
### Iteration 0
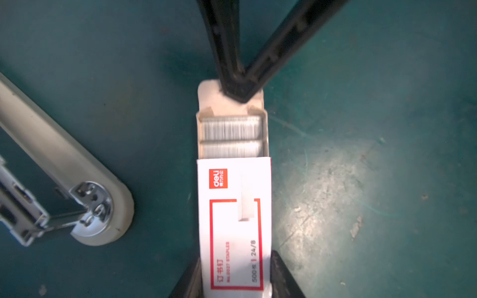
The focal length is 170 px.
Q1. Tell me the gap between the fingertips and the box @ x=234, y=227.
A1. The gap is 2.4 cm.

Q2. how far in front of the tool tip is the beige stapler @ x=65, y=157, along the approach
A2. That'd be 2.7 cm.

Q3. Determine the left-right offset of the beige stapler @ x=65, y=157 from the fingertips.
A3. Something like 9.9 cm to the left.


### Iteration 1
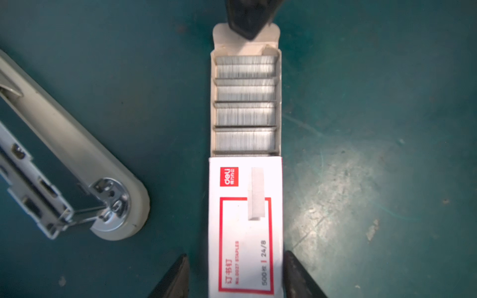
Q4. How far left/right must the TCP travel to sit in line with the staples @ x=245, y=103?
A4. It comes to 0.7 cm to the right.

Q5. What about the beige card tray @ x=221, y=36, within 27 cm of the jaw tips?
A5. yes

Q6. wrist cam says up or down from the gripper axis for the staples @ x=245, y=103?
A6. Up, toward the staples @ x=245, y=103.


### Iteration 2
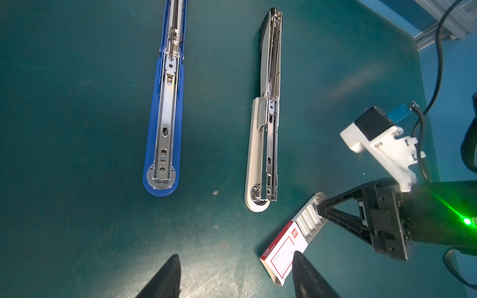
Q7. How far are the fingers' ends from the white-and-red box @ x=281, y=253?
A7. The fingertips are 15.0 cm from the white-and-red box @ x=281, y=253.

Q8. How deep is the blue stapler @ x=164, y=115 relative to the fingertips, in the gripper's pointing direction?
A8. The blue stapler @ x=164, y=115 is 10.9 cm ahead.


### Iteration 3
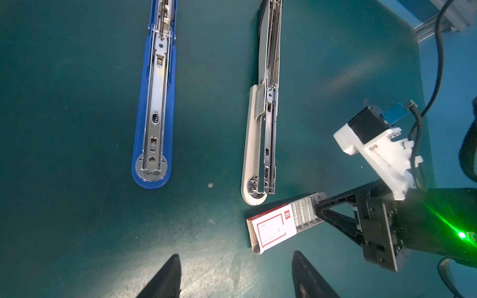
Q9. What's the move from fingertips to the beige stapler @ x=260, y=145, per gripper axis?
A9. The move is 3.4 cm to the right, 0.5 cm up and 13.8 cm forward.

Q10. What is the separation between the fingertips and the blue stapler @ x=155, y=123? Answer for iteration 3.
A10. 12.4 cm from the fingertips.

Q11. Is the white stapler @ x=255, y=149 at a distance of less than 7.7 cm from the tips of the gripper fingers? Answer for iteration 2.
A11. no

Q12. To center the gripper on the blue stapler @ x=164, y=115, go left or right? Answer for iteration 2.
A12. Easy: left.

